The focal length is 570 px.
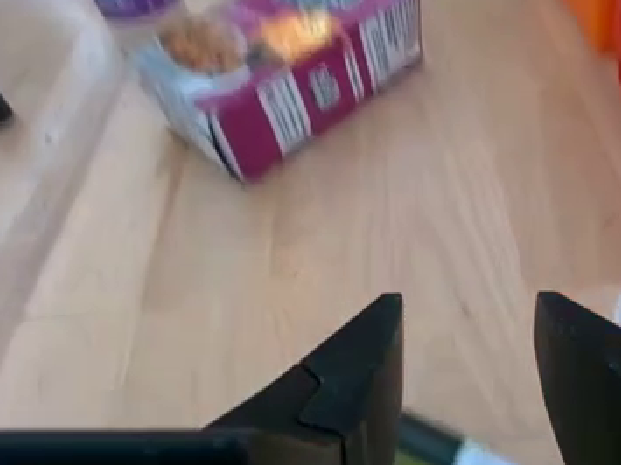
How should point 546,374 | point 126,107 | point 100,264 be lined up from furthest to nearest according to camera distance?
1. point 126,107
2. point 100,264
3. point 546,374

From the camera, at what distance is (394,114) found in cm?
26.5

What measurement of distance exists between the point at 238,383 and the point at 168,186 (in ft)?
0.360

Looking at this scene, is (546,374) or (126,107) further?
(126,107)

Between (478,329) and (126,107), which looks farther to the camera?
(126,107)

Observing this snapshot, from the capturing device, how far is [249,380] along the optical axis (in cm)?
19.1

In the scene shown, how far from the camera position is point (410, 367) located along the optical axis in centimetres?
17.8

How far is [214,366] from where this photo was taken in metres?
0.197

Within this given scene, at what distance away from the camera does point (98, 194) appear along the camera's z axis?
273mm

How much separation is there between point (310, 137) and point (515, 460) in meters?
0.163

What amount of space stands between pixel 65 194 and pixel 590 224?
0.229m

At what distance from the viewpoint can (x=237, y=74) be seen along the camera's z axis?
23.7 cm

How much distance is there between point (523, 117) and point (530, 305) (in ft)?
0.332

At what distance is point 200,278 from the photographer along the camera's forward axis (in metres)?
0.225

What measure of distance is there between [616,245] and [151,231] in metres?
0.185

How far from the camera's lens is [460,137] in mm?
244

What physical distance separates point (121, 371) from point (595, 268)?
166mm

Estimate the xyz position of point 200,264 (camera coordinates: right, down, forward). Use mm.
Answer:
(-41, 12, 230)

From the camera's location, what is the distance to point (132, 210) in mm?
260

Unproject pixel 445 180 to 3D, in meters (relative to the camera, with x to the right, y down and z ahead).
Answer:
(0.056, -0.021, 0.229)

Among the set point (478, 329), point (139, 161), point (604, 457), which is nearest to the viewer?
point (604, 457)

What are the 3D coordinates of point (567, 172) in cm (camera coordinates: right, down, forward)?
(10.4, -2.5, 21.5)
